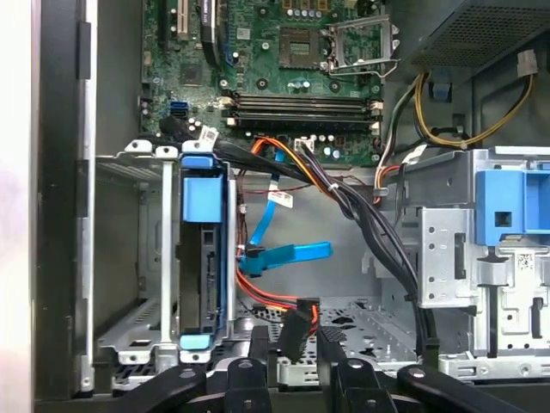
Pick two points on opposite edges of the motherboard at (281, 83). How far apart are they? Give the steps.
Actual span: about 24.0 cm
Opposite edges: (143, 83), (381, 83)
Apparent span = 381 - 143 = 238 px
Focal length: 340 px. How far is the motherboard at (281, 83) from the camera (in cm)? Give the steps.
Depth = focal length * actual span / apparent span = 340 * 24.0 / 238 = 34.3 cm
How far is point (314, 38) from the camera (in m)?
0.35
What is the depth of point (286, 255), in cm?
24.4
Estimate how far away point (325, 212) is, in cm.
36.8
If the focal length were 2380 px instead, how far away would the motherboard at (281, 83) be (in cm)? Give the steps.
Depth = focal length * actual span / apparent span = 2380 * 24.0 / 238 = 240.0 cm
